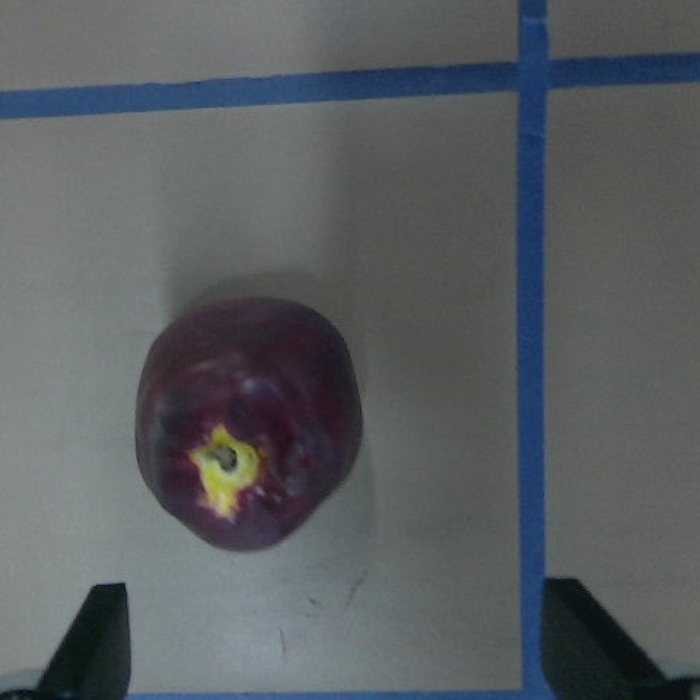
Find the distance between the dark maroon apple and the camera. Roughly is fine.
0.20 metres
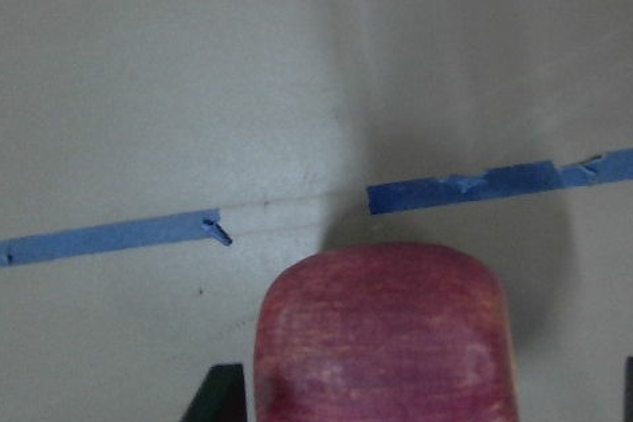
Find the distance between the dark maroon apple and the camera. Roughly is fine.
0.14 metres
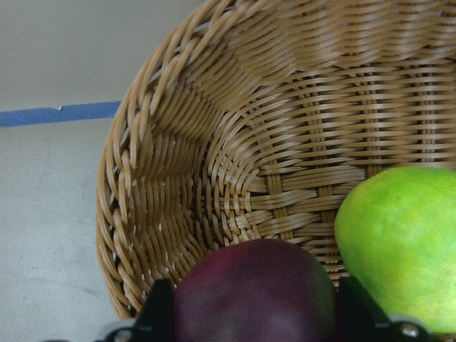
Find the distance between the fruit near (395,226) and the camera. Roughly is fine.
0.15 metres
